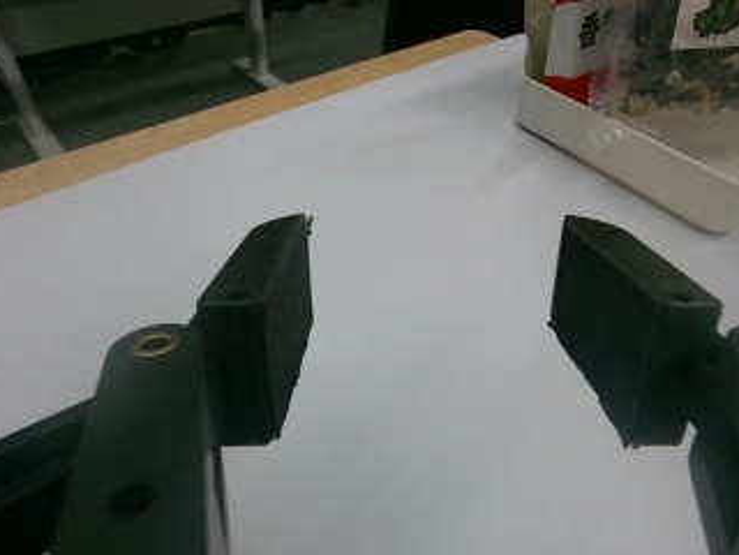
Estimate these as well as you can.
Q: What is the true 3D distance from the white tray seen at column 707, row 176 to the point at column 319, row 260?
A: 28 centimetres
Q: Which one is more distant from the lens: the point at column 12, row 352 or the white tray seen at column 707, row 176?
A: the white tray seen at column 707, row 176
Q: distance from camera to the point at column 232, row 324?
A: 8 centimetres
Q: Taking depth into account, what's the distance between the point at column 12, row 352 and the point at column 587, row 486?
A: 30 centimetres
Q: Depth reading at the point at column 453, row 496?
A: 23 centimetres
